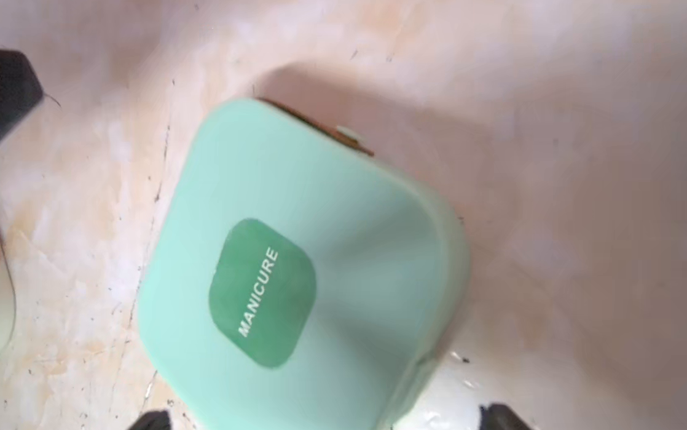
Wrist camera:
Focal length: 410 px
Which lies at the greater depth: pixel 210,391 or pixel 407,234?
Pixel 210,391 is the more distant one.
Who is nearer to the camera, pixel 388,15 or pixel 255,53?
The nearer one is pixel 388,15.
How much distance separates the camera from pixel 683,67?
It's 11.4 centimetres away.
Camera-to-pixel 534,416 range?
12.6 centimetres or so.
